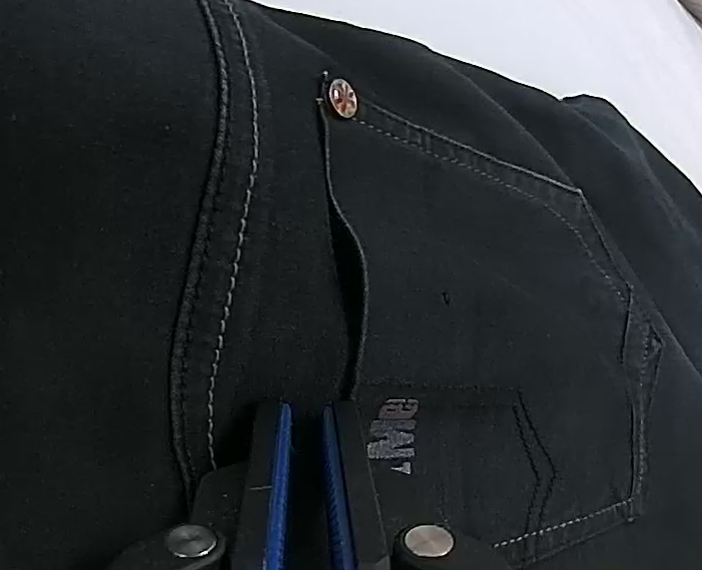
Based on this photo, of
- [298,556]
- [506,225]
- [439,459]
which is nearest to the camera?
[298,556]

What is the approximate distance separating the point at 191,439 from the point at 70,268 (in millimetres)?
41

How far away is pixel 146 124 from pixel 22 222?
0.04 m

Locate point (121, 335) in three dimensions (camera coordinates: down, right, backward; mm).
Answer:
(10, -45, -115)

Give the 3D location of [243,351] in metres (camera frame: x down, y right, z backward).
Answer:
(0.014, -0.023, -0.129)

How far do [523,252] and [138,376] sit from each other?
0.466 ft

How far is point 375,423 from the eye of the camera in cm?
14.5

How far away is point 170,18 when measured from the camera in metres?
0.14

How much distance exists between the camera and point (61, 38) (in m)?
0.12

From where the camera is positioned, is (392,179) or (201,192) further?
(392,179)

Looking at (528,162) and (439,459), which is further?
(528,162)

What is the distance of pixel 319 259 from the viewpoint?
15.1 cm

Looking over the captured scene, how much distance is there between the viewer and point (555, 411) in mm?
192

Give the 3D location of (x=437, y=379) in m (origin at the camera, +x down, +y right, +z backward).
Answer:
(0.025, 0.023, -0.163)

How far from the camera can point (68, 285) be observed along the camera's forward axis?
4.39 inches

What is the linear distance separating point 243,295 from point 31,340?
0.05m

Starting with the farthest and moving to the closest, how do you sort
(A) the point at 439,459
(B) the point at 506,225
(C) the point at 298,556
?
(B) the point at 506,225 > (A) the point at 439,459 > (C) the point at 298,556

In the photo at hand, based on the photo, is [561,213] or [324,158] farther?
[561,213]

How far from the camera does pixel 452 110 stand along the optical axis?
21.5 cm

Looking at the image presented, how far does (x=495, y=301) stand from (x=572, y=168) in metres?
0.12

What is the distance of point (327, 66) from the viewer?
0.584 ft

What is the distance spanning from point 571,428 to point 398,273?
8.5 cm

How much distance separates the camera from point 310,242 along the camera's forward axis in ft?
0.49
